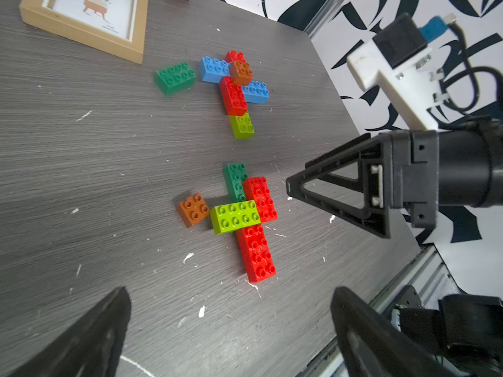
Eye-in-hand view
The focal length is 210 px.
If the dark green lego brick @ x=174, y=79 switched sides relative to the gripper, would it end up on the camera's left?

no

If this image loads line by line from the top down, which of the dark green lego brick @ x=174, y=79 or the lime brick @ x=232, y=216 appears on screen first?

the dark green lego brick

